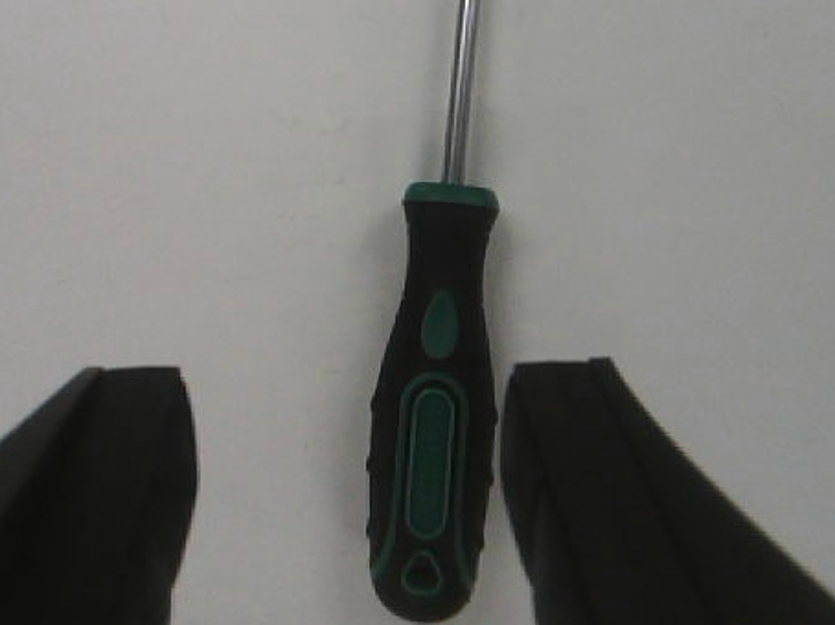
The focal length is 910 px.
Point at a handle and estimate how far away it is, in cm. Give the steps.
Pixel: (433, 405)
Endpoints: (421, 620), (447, 184)
Apparent size = sqrt((447 - 421)**2 + (620 - 184)**2) = 437 px
Physical size ~ 10.8 cm
Distance = focal length * physical size / apparent size = 910 * 10.8 / 437 = 22.5 cm
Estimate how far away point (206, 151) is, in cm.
27.0
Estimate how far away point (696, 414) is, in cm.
24.4
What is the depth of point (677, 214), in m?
0.249
